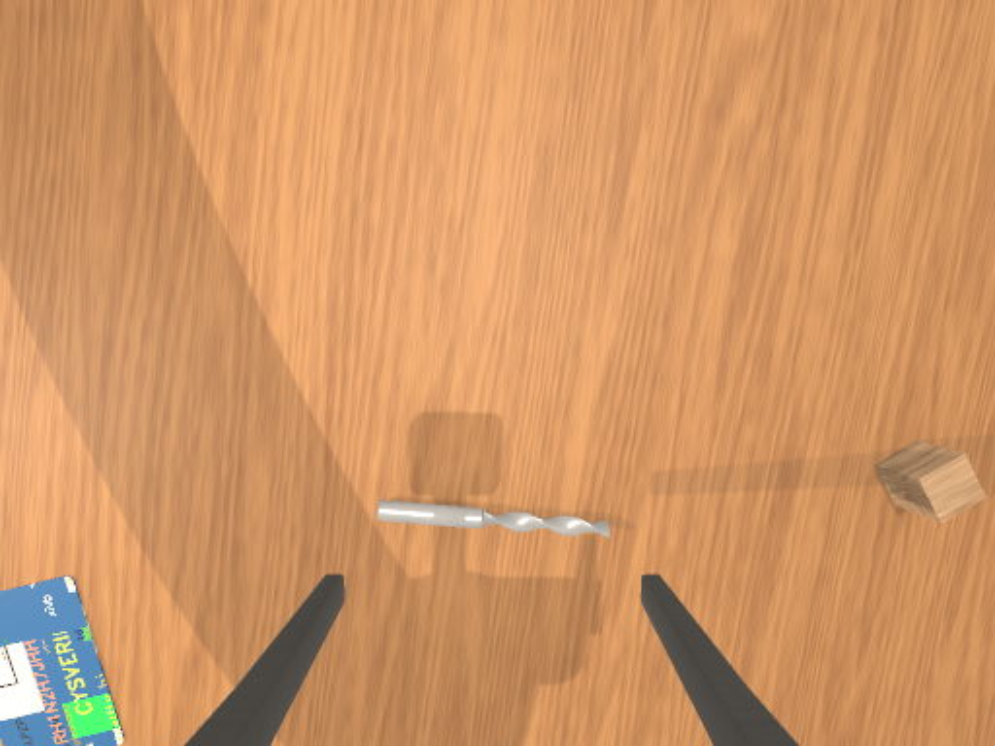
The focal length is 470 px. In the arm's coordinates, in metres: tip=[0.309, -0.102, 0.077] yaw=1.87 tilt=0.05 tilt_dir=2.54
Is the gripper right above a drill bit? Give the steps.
Drill bit: at (484, 519)
Spot straight below the gripper: (487, 504)
Offset right in the picture ≈ -0.001 m
Offset up in the picture ≈ -0.005 m
Picture right, in the arm's axes = (cos(yaw), sin(yaw)) = (cos(1.87), sin(1.87)) = (-0.295, 0.956)
Picture up, in the arm's axes = (-sin(yaw), cos(yaw)) = (-0.956, -0.295)
Move = offset right · picture right + offset up · picture up = -0.001 · (-0.295, 0.956) + (-0.005) · (-0.956, -0.295) = (0.005, 0.001) m
Target = tip + move = (0.309, -0.102) + (0.005, 0.001) = (0.314, -0.101) m
Length of the move = √(0.005² + 0.001²) = 0.005 m
Lined up (within 0.02 m)? 0.005 < 0.02, so yes
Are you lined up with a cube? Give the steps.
Cube: at (931, 480)
Spot straight below the gripper: (487, 504)
Offset right in the picture ≈ 0.195 m
Offset up in the picture ≈ 0.017 m
Picture right, in the arm's axes = (cos(yaw), sin(yaw)) = (cos(1.87), sin(1.87)) = (-0.295, 0.956)
Picture up, in the arm's axes = (-sin(yaw), cos(yaw)) = (-0.956, -0.295)
Move = offset right · picture right + offset up · picture up = 0.195 · (-0.295, 0.956) + 0.017 · (-0.956, -0.295) = (-0.074, 0.181) m
Target = tip + move = (0.309, -0.102) + (-0.074, 0.181) = (0.235, 0.079) m
Length of the move = √((-0.074)² + 0.181²) = 0.196 m
Lined up (within 0.02 m)? 0.196 ≥ 0.02, so no
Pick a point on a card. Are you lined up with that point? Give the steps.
Card: at (51, 671)
Spot straight below the gripper: (487, 504)
Offset right in the picture ≈ -0.204 m
Offset up in the picture ≈ -0.078 m
Picture right, in the arm's axes = (cos(yaw), sin(yaw)) = (cos(1.87), sin(1.87)) = (-0.295, 0.956)
Picture up, in the arm's axes = (-sin(yaw), cos(yaw)) = (-0.956, -0.295)
Move = offset right · picture right + offset up · picture up = -0.204 · (-0.295, 0.956) + (-0.078) · (-0.956, -0.295) = (0.135, -0.172) m
Target = tip + move = (0.309, -0.102) + (0.135, -0.172) = (0.444, -0.274) m
Length of the move = √(0.135² + (-0.172)²) = 0.219 m
Lined up (within 0.02 m)? 0.219 ≥ 0.02, so no
